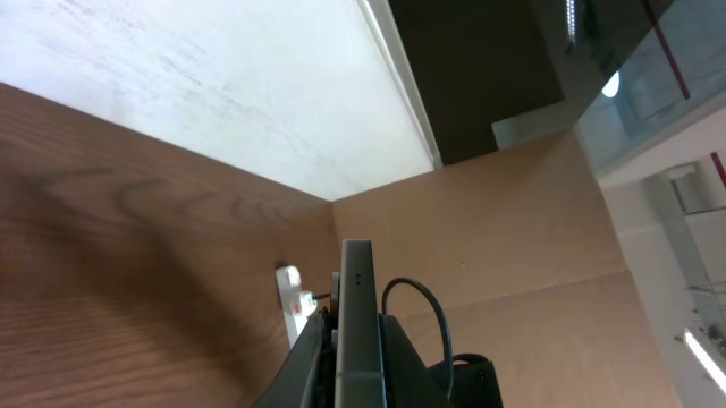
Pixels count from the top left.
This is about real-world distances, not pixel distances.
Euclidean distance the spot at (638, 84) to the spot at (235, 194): 311.7 centimetres.
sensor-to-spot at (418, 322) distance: 108.6 centimetres.
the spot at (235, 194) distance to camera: 71.4 centimetres.
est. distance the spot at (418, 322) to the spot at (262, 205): 58.5 centimetres.
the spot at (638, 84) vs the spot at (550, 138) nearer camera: The spot at (550, 138).
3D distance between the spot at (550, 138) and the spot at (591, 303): 45.4 centimetres.
